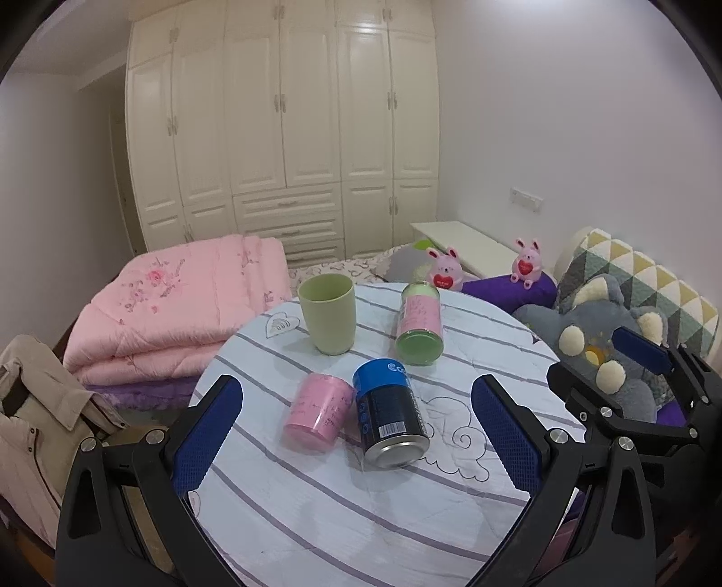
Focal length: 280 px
Q1. Which one is more distant from the lens: the blue can at [391, 418] or the pink-and-green canister at [418, 323]?
A) the pink-and-green canister B) the blue can
A1. A

Q2. camera to the folded pink quilt at [181, 303] distance pls
A) 83.5 cm B) 167.9 cm
A2. A

Q3. What is the distance between the camera and the round striped table at [361, 506]?
A) 10.5 cm B) 20.8 cm C) 5.3 cm
A3. B

Q4. Give me the range from the camera to the pink cup at [318, 413].
A) 25.4 cm B) 40.2 cm
A4. A

